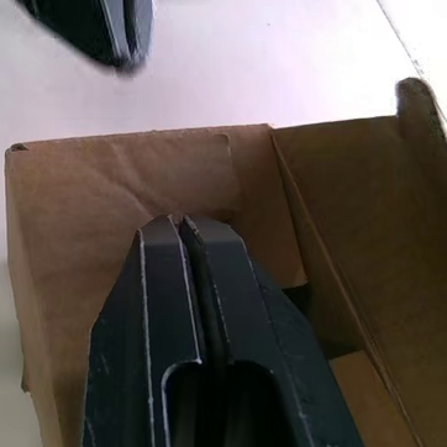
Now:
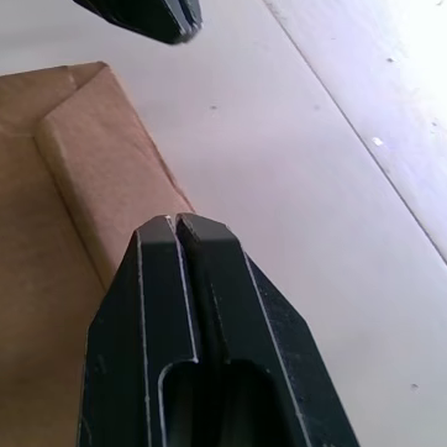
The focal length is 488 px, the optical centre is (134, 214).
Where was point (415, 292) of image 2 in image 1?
out of view
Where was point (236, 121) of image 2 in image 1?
hidden
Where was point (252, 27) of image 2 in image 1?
[393, 76]
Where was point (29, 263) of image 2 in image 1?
hidden
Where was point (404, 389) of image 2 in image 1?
out of view
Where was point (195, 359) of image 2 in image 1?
on the gripper
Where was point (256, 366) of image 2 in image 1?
on the gripper
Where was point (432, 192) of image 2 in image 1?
out of view
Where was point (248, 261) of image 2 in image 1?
on the gripper
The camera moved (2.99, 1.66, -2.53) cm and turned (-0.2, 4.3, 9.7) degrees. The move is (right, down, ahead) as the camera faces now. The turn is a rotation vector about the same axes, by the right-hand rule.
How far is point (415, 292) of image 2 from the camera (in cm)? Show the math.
Match in image 1: out of view, so can't triangulate
Depth by eye ≈ 19.5 cm
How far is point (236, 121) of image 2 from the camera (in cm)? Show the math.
Match in image 1: hidden, so can't triangulate
Depth by eye ≈ 23.0 cm
